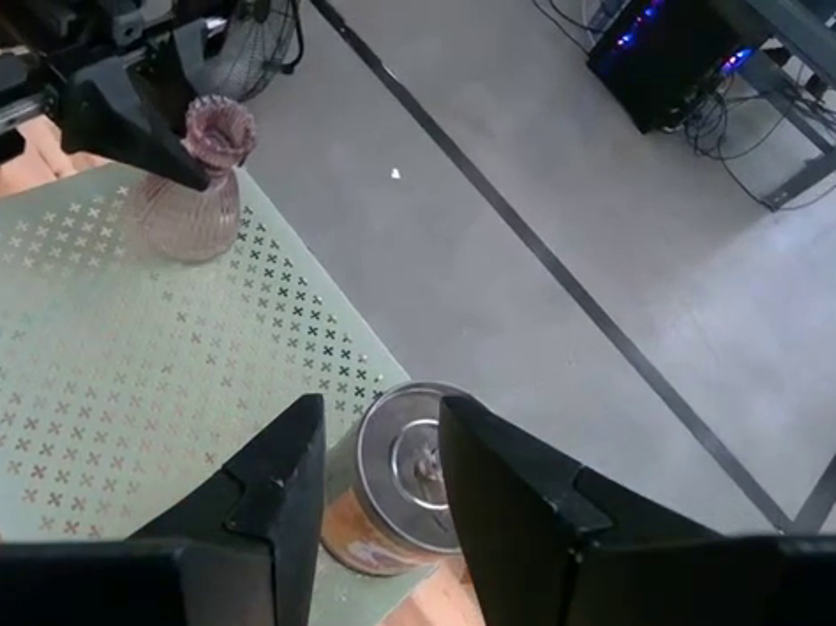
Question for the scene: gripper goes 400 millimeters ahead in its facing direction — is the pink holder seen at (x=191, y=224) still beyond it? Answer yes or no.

No

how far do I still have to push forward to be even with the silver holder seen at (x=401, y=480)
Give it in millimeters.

104 millimeters from the fingertips.

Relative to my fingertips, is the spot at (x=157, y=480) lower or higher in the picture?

The spot at (x=157, y=480) is lower in the picture.

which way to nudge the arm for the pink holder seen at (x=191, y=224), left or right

For the pink holder seen at (x=191, y=224), it's left.

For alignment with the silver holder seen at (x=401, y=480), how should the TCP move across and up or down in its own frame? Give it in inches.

Move the gripper 0.6 inches to the right and 3.6 inches down.

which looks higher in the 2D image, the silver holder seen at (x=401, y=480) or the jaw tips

In the 2D image, the jaw tips appear higher than the silver holder seen at (x=401, y=480).

